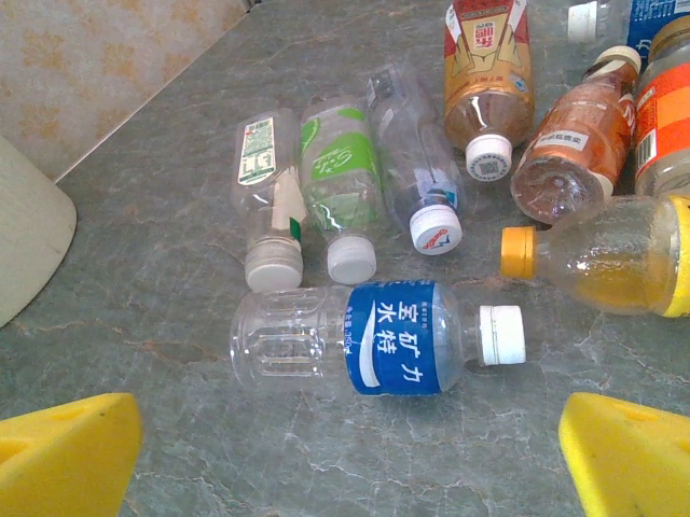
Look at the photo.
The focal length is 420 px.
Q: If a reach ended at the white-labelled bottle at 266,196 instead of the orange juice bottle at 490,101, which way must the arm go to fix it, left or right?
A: right
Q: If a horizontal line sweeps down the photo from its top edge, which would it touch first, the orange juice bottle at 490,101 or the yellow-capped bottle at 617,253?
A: the orange juice bottle
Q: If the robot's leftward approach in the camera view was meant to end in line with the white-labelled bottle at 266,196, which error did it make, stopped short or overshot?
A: stopped short
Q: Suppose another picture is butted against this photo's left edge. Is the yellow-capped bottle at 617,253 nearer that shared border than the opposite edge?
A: no
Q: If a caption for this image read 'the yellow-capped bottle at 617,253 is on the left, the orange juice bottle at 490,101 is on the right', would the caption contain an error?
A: yes
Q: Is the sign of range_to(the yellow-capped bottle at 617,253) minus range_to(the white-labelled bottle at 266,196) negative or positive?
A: negative
